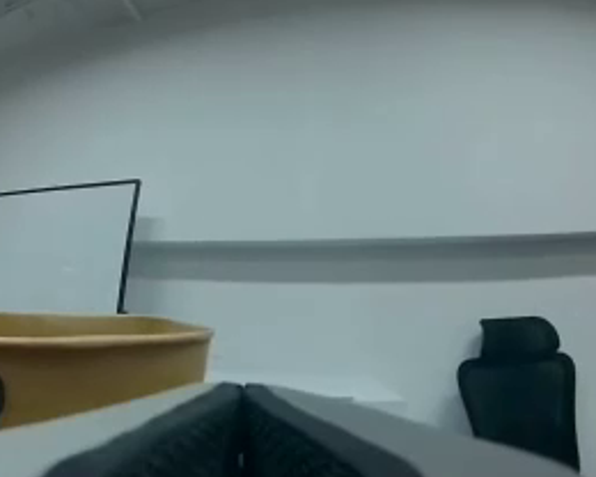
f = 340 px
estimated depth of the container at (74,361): 5.0 in
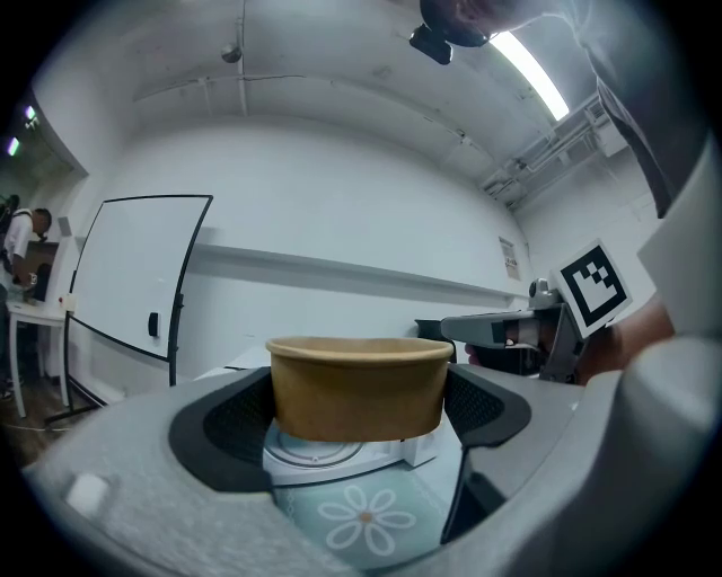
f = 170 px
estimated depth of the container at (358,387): 2.2 in
